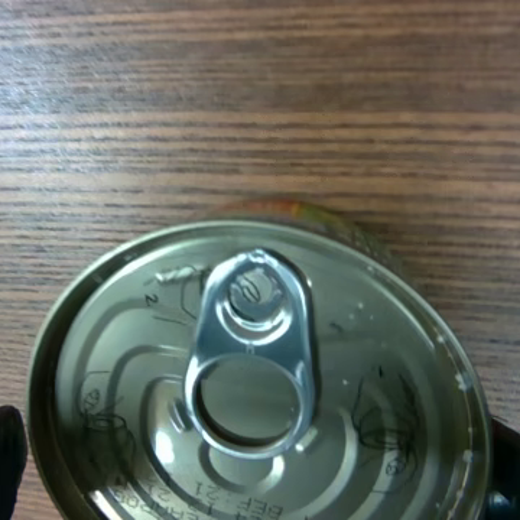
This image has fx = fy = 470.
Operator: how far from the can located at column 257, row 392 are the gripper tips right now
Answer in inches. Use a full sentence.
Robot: The gap from the gripper tips to the can located at column 257, row 392 is around 1.0 inches.
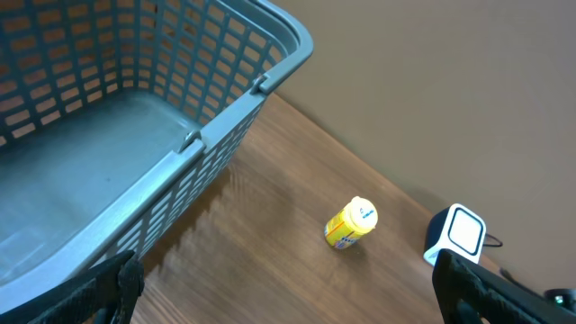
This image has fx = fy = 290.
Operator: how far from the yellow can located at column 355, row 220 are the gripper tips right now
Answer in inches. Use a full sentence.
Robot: The gap from the gripper tips to the yellow can located at column 355, row 220 is around 15.4 inches.
